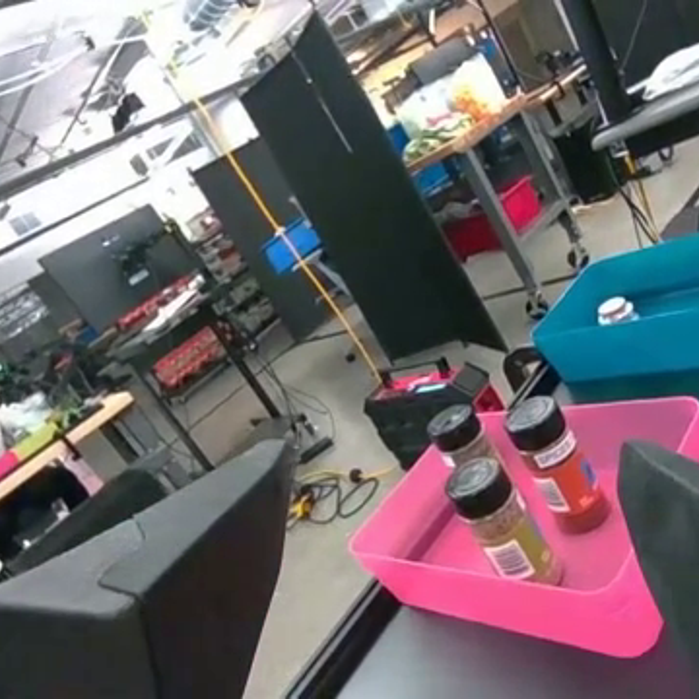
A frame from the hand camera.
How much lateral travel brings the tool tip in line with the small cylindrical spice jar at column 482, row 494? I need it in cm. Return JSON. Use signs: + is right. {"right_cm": 4.5}
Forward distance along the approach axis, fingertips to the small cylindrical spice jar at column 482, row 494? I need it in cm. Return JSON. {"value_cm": 27.3}
